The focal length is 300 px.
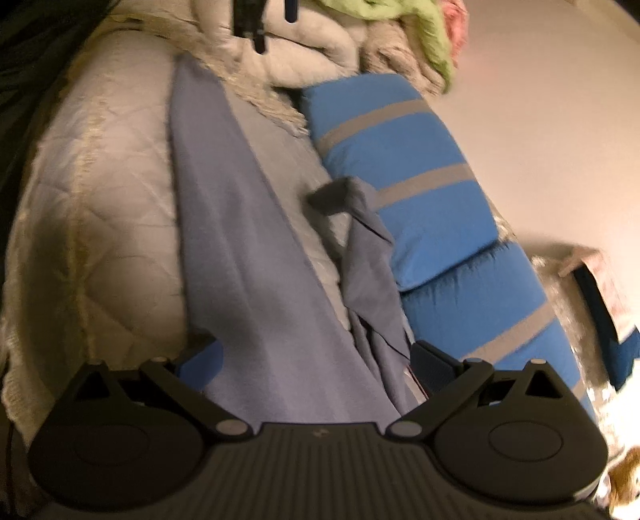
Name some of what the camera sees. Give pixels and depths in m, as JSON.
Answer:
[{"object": "quilted cream bedspread", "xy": [100, 208], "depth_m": 0.147}]

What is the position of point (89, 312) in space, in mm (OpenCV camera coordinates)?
(-117, 21, 118)

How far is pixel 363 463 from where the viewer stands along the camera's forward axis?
45 mm

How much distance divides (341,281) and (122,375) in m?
0.34

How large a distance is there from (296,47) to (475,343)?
792 millimetres

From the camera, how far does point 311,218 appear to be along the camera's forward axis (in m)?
0.45

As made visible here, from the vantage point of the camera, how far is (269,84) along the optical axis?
63.1cm

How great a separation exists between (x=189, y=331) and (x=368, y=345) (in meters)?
0.24

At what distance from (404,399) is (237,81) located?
60.6 centimetres

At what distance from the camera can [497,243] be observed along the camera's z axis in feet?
2.06

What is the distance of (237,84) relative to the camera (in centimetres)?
47.3

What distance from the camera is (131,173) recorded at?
0.581 ft

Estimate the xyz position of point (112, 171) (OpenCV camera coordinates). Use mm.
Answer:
(-146, -70, 165)

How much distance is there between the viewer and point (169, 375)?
74mm

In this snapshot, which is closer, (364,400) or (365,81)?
(364,400)

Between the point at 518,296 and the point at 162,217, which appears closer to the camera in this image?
the point at 162,217

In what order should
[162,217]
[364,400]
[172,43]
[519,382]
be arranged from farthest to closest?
[172,43]
[364,400]
[162,217]
[519,382]

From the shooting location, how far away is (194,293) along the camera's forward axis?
17.0 cm
